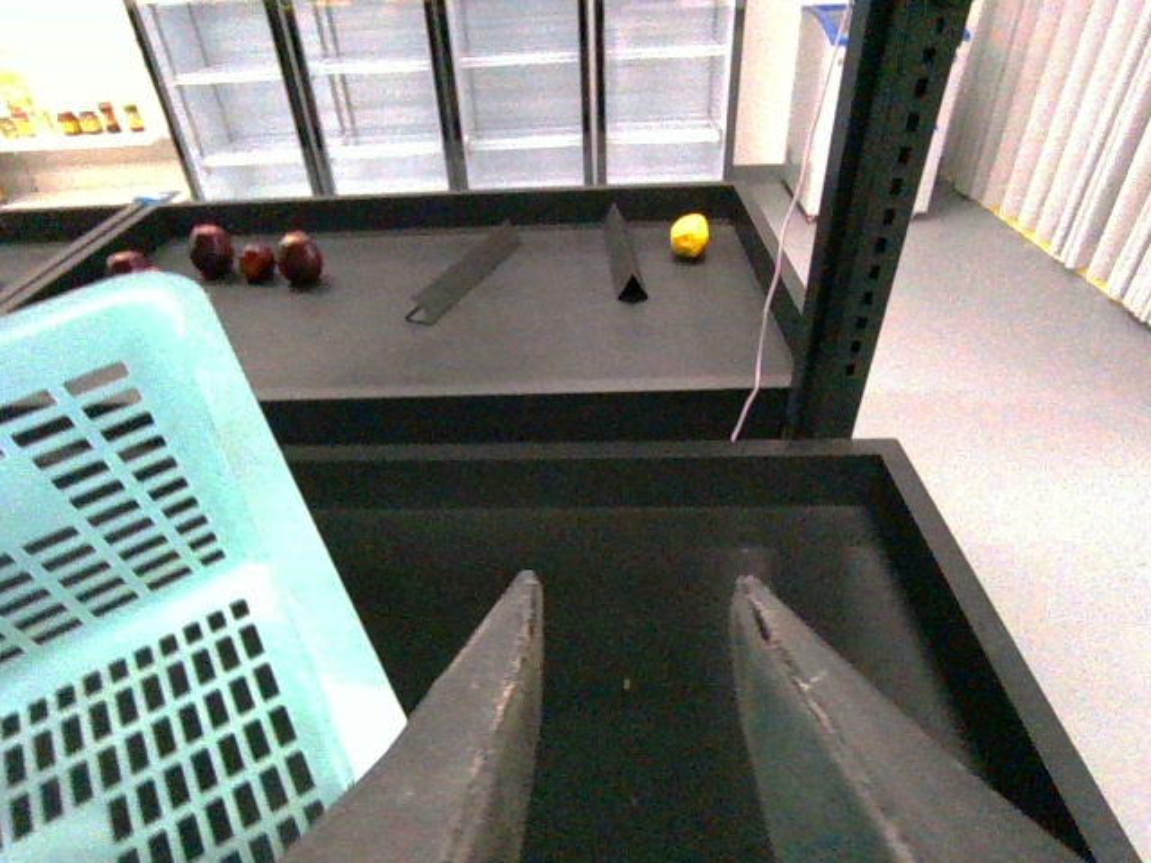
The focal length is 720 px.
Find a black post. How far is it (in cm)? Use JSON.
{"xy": [905, 40], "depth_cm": 52.2}
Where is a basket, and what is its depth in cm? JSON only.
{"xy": [198, 696], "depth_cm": 36.1}
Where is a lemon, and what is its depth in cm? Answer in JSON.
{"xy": [689, 232], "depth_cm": 123.9}
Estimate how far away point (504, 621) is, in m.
0.084
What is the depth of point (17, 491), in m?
0.309
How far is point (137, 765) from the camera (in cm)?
35.2
